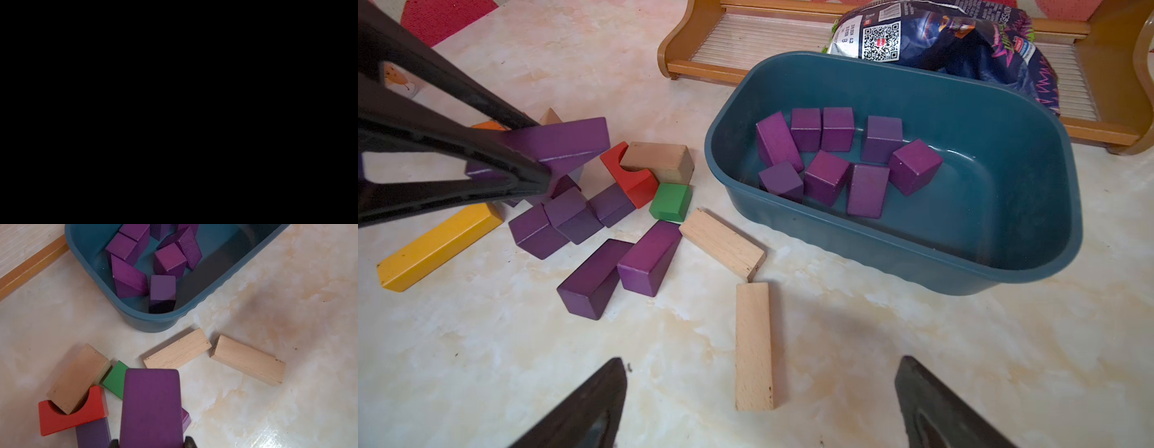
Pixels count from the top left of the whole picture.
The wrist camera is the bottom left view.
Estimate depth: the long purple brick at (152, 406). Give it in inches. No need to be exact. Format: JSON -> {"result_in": 4}
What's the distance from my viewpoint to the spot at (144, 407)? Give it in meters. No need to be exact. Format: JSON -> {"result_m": 0.09}
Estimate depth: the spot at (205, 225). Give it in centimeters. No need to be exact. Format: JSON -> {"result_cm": 29}
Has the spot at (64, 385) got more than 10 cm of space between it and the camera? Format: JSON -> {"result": true}
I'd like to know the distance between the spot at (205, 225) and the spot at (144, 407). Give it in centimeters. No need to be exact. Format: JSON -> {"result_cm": 27}
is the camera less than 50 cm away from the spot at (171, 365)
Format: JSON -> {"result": true}
